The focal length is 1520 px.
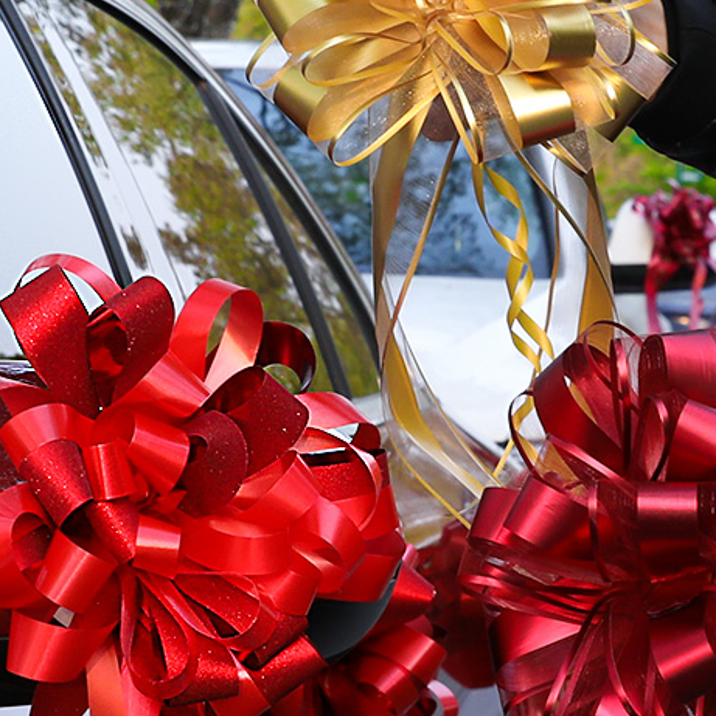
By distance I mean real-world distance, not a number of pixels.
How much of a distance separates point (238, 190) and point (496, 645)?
121 cm

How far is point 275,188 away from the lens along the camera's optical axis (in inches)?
93.2

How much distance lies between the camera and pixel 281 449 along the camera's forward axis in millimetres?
896

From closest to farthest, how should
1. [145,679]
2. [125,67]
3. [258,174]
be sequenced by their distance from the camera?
1. [145,679]
2. [125,67]
3. [258,174]

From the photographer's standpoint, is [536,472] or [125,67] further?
[125,67]

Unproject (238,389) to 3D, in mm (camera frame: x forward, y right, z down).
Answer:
(912, -72, 19)

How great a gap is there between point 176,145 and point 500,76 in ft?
3.23

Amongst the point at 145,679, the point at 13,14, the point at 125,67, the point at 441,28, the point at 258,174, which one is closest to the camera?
the point at 145,679

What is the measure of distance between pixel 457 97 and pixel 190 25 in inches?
265

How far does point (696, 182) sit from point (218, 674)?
10306 mm

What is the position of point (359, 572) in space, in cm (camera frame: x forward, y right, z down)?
(97, 0, 14)

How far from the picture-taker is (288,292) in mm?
2120

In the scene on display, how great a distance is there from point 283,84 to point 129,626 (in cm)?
43

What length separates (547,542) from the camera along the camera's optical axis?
0.96 m

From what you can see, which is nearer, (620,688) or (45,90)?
(620,688)

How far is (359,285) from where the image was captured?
7.89ft

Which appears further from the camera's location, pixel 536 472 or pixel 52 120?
pixel 52 120

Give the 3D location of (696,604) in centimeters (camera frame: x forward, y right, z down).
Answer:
(97, 22, 16)

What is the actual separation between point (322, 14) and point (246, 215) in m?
1.09

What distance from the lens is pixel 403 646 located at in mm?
1162

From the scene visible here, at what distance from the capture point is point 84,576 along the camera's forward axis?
853 mm

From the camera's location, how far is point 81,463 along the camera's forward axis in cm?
87

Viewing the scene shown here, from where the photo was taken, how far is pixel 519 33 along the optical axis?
40.2 inches
